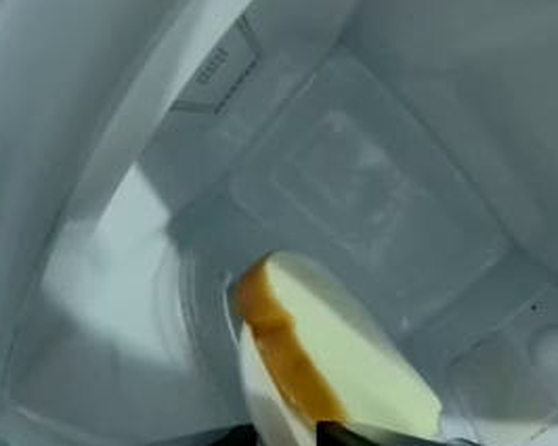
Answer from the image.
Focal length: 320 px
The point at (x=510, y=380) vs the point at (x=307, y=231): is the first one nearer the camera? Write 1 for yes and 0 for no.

1

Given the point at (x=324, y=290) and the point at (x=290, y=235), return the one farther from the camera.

The point at (x=290, y=235)

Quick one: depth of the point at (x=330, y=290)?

156 millimeters

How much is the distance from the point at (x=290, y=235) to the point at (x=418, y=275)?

141 millimeters

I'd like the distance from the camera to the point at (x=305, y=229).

302 millimeters

